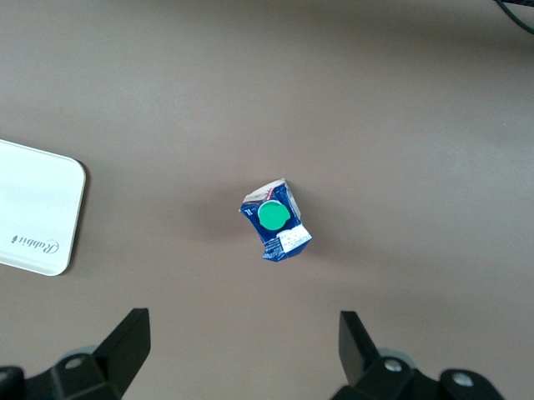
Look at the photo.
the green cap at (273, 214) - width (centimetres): 3
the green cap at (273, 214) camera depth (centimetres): 38
